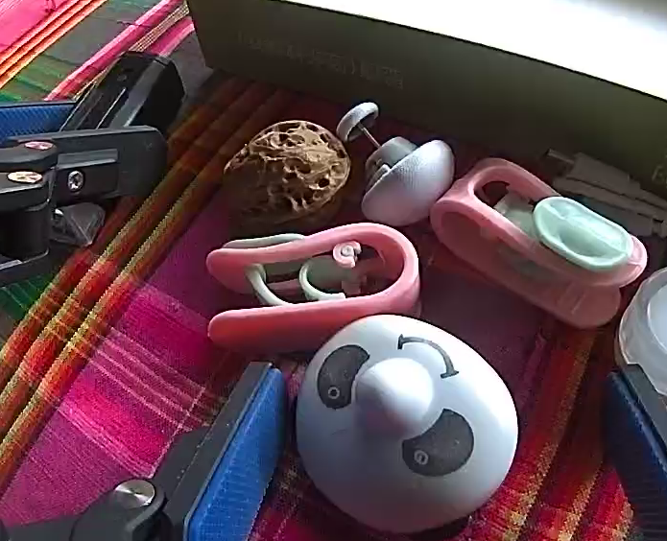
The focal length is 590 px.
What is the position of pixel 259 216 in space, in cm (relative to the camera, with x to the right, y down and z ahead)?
(-1.8, -1.3, 14.0)

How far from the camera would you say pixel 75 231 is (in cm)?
16.2

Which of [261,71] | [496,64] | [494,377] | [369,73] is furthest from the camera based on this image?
[261,71]

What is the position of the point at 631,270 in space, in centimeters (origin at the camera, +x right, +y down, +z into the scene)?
(5.9, 0.1, 10.8)

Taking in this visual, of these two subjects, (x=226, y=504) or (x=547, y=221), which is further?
(x=547, y=221)

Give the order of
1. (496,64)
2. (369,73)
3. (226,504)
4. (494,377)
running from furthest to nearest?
(369,73)
(496,64)
(494,377)
(226,504)

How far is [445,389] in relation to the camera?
4.05 inches

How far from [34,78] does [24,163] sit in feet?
0.47

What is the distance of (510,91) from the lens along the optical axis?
0.14 metres

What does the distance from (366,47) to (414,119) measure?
2.6cm

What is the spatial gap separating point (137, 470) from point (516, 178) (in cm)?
11.0

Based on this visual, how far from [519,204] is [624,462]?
0.06 metres

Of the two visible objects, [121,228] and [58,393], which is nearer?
[58,393]

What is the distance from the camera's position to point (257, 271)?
0.436 ft

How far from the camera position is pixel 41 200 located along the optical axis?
102 mm

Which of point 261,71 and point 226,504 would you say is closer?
point 226,504

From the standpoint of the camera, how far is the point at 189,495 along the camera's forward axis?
0.08 metres

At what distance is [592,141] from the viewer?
0.14 metres

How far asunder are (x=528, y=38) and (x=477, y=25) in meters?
0.02

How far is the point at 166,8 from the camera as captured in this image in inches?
9.34

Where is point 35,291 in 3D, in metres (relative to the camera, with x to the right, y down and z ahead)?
(-0.089, 0.007, 0.159)

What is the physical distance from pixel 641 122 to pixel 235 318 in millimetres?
103

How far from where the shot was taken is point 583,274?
0.11m
